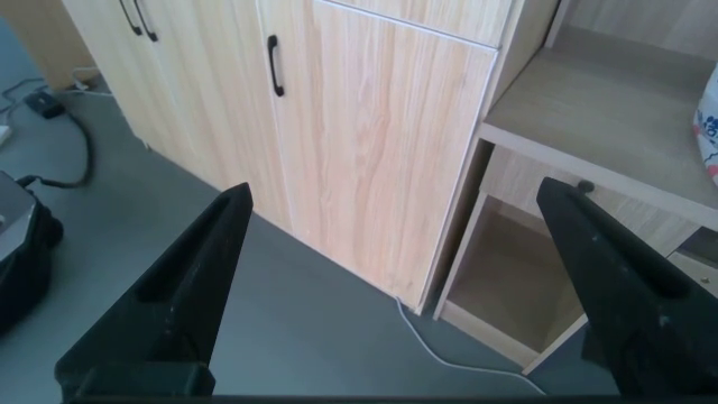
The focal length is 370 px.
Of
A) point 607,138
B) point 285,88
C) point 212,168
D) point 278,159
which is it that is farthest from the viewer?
point 212,168

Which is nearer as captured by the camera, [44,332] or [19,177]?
[44,332]

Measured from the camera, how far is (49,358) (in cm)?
95.5

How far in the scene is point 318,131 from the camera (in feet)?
2.481

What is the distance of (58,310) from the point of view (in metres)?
1.035

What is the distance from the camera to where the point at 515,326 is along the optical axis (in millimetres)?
910

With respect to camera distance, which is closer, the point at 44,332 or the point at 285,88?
the point at 285,88

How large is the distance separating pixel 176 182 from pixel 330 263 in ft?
2.127

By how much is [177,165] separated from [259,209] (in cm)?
49.3

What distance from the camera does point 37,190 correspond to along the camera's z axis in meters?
1.291

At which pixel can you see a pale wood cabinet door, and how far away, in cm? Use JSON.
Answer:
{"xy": [381, 134], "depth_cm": 66.7}

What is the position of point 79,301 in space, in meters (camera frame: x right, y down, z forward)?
(-0.798, 0.256, 1.049)

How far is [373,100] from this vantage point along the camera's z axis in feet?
2.072

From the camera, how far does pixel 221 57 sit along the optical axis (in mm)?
781

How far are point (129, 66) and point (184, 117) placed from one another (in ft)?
0.705

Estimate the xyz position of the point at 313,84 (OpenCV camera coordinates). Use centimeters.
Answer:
(-8.4, -23.4, 68.3)

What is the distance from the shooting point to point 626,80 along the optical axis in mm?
633

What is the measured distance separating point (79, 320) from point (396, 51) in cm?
109.5
